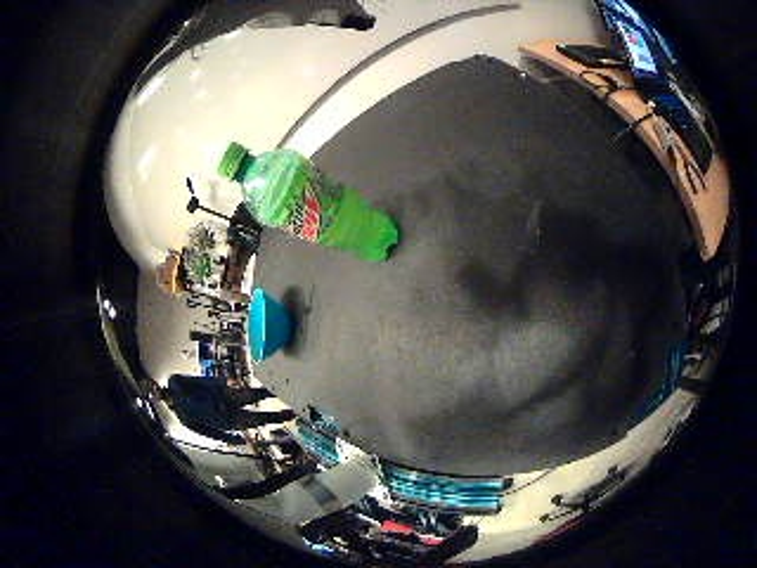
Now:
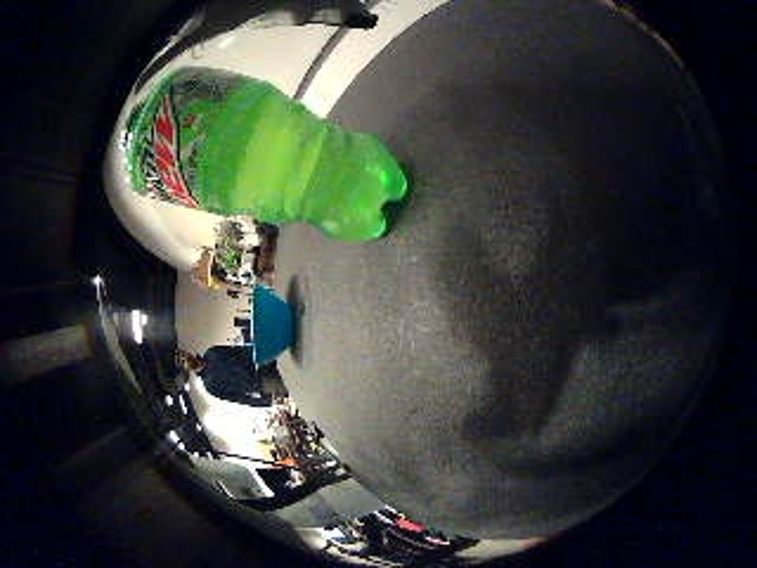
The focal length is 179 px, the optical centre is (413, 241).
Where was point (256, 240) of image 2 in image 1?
[225, 251]
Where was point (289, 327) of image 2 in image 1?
[286, 329]
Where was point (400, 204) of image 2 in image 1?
[394, 246]
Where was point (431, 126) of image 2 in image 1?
[411, 207]
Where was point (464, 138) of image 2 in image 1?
[426, 219]
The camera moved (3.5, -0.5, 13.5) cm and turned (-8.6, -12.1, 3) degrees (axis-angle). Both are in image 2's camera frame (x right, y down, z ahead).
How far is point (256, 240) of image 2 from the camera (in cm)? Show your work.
In image 1: (225, 251)
Lens distortion: too large to triangulate
Estimated depth: about 124.8 cm
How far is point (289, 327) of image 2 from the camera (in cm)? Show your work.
In image 1: (286, 329)
Lens distortion: too large to triangulate
Estimated depth: about 27.3 cm
